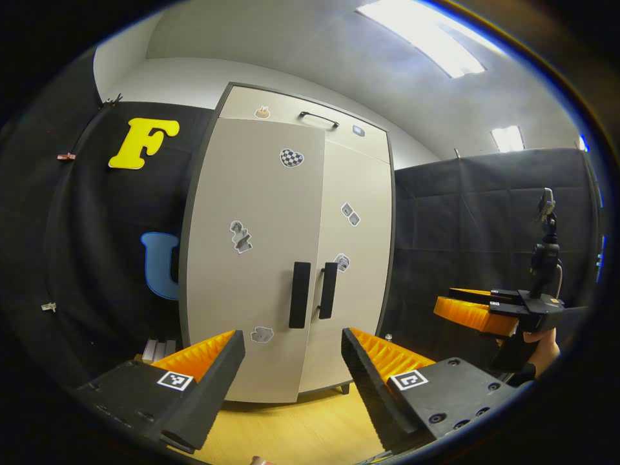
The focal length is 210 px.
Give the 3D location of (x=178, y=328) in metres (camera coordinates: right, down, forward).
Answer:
(-0.580, 0.490, 0.694)

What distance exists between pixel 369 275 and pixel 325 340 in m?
0.222

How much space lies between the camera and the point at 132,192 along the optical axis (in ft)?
2.042

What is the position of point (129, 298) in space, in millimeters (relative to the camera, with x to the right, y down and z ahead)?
(-764, 318, 587)

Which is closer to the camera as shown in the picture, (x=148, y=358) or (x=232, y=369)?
(x=232, y=369)

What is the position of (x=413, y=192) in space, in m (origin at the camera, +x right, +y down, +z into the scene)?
(0.571, -0.251, 1.015)

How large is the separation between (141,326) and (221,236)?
792 mm

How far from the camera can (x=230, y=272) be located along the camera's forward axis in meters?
0.344

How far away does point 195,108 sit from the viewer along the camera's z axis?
29.93 inches

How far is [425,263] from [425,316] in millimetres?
304

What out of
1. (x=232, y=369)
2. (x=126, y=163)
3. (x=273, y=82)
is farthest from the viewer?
(x=273, y=82)

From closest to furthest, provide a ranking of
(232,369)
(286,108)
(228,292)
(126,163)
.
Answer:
(232,369) < (228,292) < (286,108) < (126,163)

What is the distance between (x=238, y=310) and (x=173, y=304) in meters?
0.608

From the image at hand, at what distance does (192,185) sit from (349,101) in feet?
6.162

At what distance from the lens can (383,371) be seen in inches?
3.04

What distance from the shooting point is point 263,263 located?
0.351 meters

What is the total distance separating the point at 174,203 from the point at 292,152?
0.655 meters

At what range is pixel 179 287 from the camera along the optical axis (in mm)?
336

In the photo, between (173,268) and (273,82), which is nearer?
(173,268)

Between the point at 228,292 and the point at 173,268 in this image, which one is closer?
the point at 228,292

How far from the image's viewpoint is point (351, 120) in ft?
1.827

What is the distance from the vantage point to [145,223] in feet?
2.166

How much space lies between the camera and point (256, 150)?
360 mm
